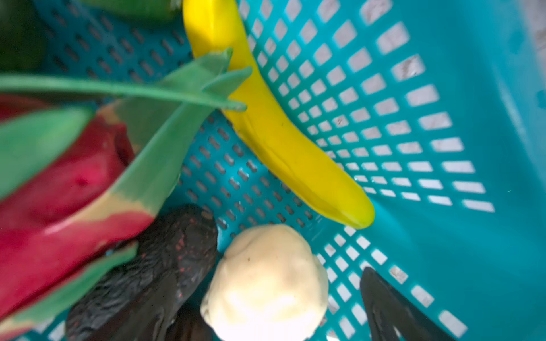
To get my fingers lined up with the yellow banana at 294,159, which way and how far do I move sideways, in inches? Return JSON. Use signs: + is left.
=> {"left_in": -0.6}
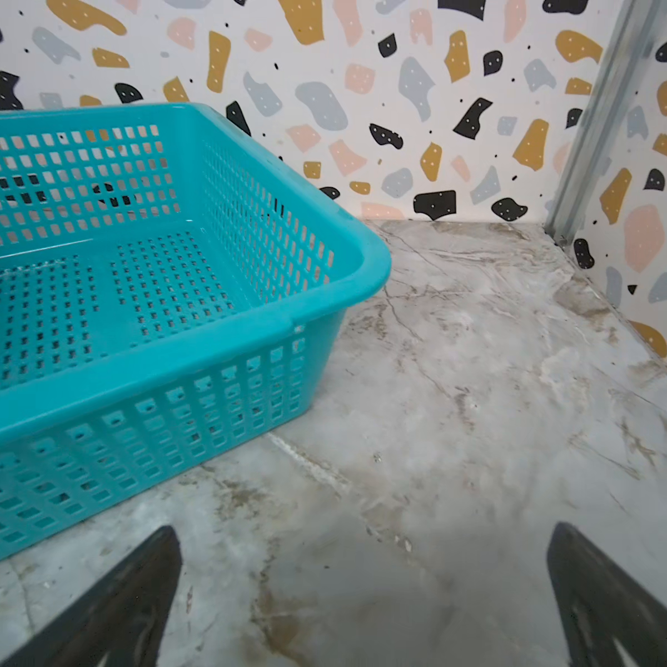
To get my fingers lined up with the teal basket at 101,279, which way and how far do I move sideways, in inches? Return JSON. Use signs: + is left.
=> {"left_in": 8.7}
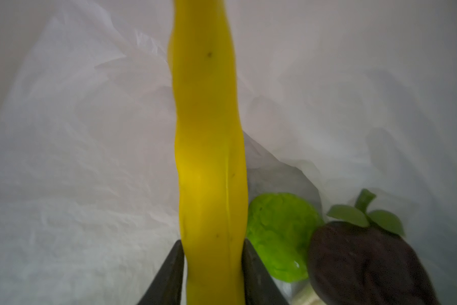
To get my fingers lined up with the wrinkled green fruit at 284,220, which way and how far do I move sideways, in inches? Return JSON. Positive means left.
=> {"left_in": -2.5}
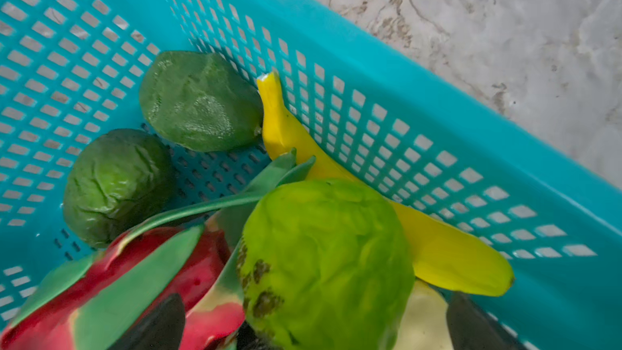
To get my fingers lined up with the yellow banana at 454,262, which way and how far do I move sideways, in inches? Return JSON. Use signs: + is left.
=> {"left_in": -2.6}
